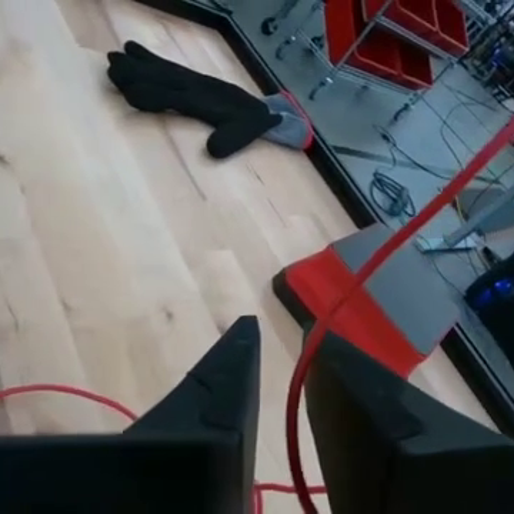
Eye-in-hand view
teleop check: sideways distance from claw to the black glove at x=194, y=93 in cm? A rough figure will do. Digits only. Use signs: + is right.
-5
Please estimate how far the black glove at x=194, y=93 lies ahead of the gripper tips along its pointing axis. I need it in cm. A rough figure will do. Digits only.
35
